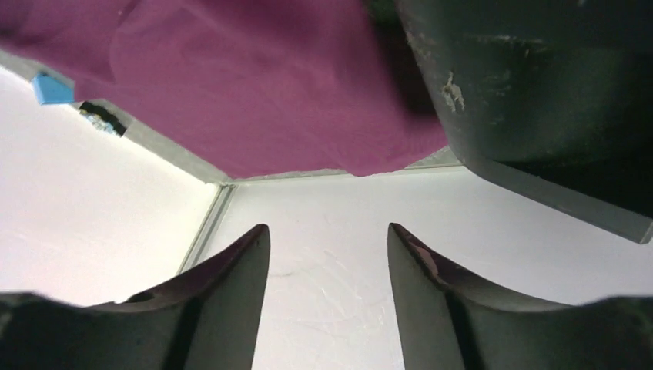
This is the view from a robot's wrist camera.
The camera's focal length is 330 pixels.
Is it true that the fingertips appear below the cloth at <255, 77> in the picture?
yes

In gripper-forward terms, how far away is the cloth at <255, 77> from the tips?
about 0.205 m

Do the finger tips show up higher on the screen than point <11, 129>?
no

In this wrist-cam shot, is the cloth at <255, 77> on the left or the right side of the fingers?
left

